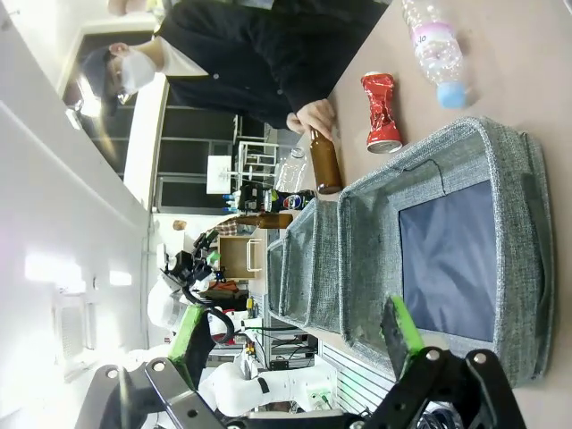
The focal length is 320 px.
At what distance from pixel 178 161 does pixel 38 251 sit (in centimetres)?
362.3

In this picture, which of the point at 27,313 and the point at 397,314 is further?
the point at 27,313

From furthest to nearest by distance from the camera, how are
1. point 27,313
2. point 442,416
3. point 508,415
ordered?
point 27,313 → point 442,416 → point 508,415

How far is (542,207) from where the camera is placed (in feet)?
0.68

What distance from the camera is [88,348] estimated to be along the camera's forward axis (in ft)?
8.77

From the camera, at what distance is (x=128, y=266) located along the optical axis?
162.12 inches

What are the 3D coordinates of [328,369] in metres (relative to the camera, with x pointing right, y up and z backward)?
(0.139, -0.497, -1.003)

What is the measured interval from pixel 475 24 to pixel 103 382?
0.43 meters

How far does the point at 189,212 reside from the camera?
540.1 cm

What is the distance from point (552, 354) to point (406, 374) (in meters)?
0.22

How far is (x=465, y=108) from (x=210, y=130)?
18.689 ft

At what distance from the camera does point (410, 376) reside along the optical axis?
8.7 cm

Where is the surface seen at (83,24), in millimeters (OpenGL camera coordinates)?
(-2870, 2770, -3340)

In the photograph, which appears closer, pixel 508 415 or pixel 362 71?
pixel 508 415

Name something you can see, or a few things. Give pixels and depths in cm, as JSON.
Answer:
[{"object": "basket", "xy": [365, 267], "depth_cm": 45.9}, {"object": "small plastic bottle", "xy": [429, 49], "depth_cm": 31.2}, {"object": "red can", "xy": [381, 113], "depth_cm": 44.4}]

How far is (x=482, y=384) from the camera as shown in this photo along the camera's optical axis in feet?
0.26

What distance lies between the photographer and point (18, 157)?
1769mm

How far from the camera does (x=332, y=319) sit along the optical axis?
0.49 metres
